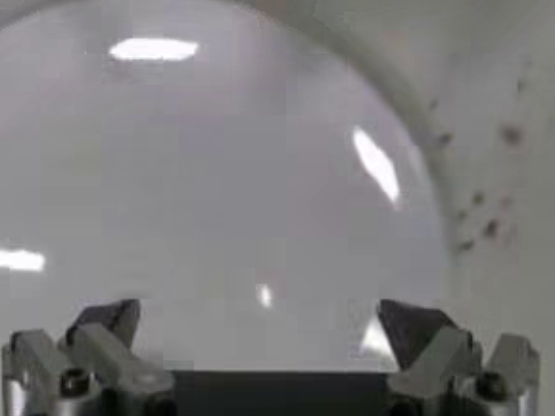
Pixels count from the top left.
Prompt: Which one's further back, the plate at pixel (72, 194) or the surface at (183, 399)?
Response: The plate at pixel (72, 194)

Prompt: Which one's further back, the surface at (350, 23) or the surface at (27, 41)?
Response: The surface at (350, 23)

Prompt: Which one's further back, the surface at (102, 83) or the surface at (519, 39)?
Response: The surface at (519, 39)

Prompt: Which one's further back, the surface at (548, 161) or the surface at (93, 148)?
Response: The surface at (548, 161)

Prompt: Q: distance between the plate at pixel (72, 194) and the surface at (350, 23)? Roughly is fine.
Response: 18cm

